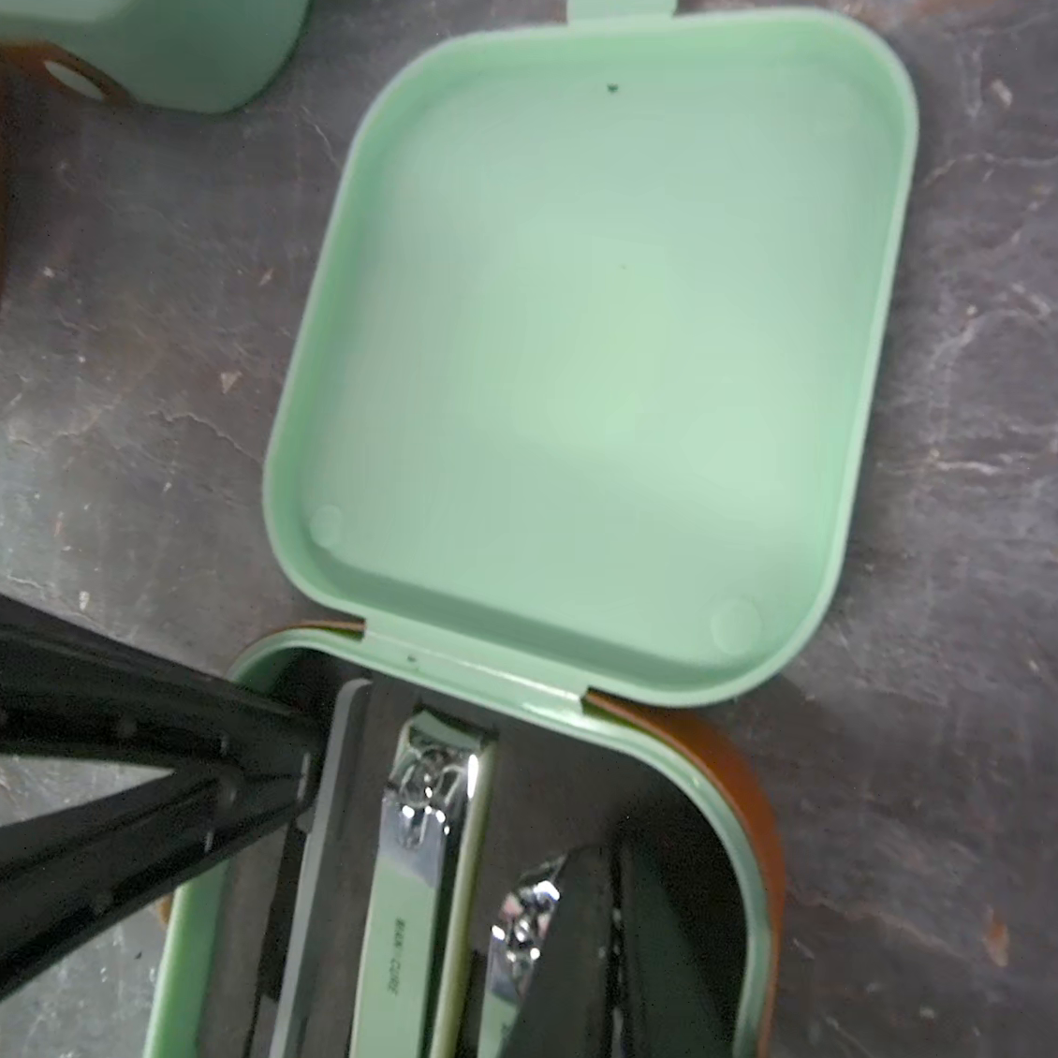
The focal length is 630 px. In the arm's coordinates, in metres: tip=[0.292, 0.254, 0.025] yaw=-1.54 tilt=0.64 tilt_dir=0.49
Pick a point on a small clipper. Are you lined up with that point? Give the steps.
Small clipper: at (518, 926)
Going straight down, the gripper lands at: (655, 856)
Error right in the picture ≈ -0.007 m
Error up in the picture ≈ 0.005 m (measured in the arm's xy plane; from this camera angle, the point appears below the landing spot)
Picture right, in the arm's axes = (cos(yaw), sin(yaw)) = (cos(-1.54), sin(-1.54)) = (0.031, -1.000)
Picture up, in the arm's axes = (-sin(yaw), cos(yaw)) = (1.000, 0.031)
Move = error right × picture right + error up × picture up = -0.007 × (0.031, -1.000) + 0.005 × (1.000, 0.031) = (0.005, 0.007) m
Goal = tip + move = (0.292, 0.254) + (0.005, 0.007) = (0.297, 0.261) m
Length of the move = √(0.005² + 0.007²) = 0.009 m
Lined up (within 0.02 m)? 0.009 < 0.02, so yes
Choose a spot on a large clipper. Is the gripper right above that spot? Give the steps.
Large clipper: at (418, 898)
Going straight down, the gripper lands at: (655, 856)
Error right in the picture ≈ -0.038 m
Error up in the picture ≈ -0.006 m
Picture right, in the arm's axes = (cos(yaw), sin(yaw)) = (cos(-1.54), sin(-1.54)) = (0.031, -1.000)
Picture up, in the arm's axes = (-sin(yaw), cos(yaw)) = (1.000, 0.031)
Move = error right × picture right + error up × picture up = -0.038 × (0.031, -1.000) + (-0.006) × (1.000, 0.031) = (-0.007, 0.038) m
Goal = tip + move = (0.292, 0.254) + (-0.007, 0.038) = (0.285, 0.292) m
Length of the move = √((-0.007)² + 0.038²) = 0.039 m
Lined up (within 0.02 m)? 0.039 ≥ 0.02, so no
